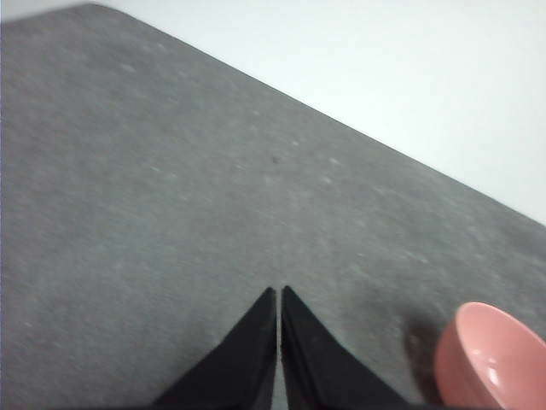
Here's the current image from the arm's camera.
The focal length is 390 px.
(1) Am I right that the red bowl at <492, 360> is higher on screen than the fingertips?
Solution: no
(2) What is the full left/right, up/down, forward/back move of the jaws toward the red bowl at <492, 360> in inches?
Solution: right: 7.0 / down: 6.5 / forward: 6.2
